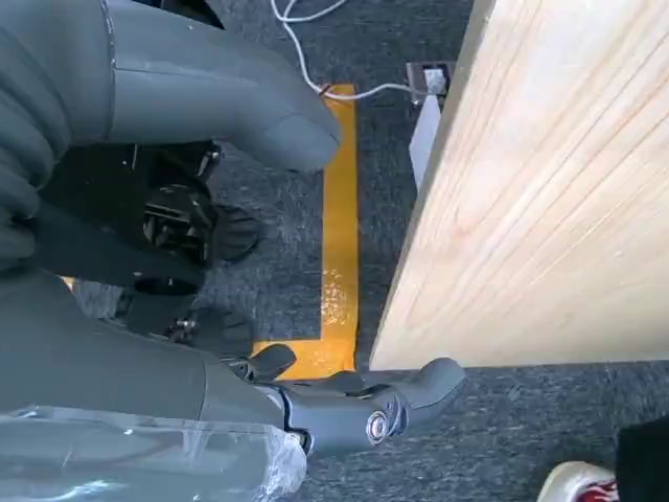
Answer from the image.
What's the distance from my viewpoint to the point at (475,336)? around 536 mm
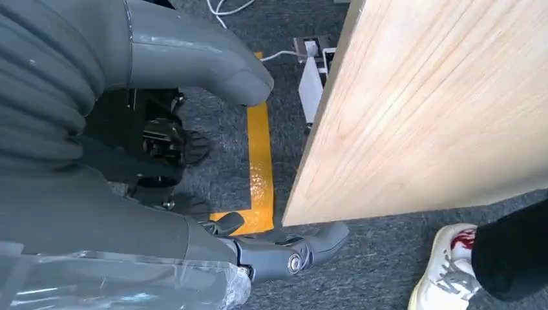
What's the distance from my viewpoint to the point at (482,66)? around 202 mm
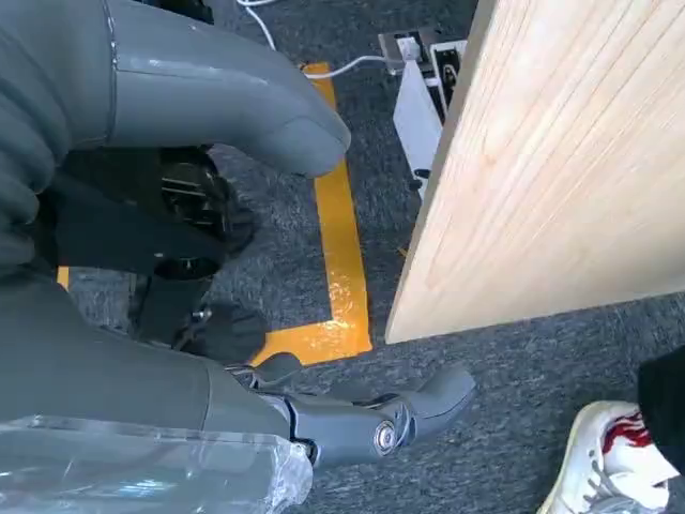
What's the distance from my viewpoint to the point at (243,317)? around 756 mm
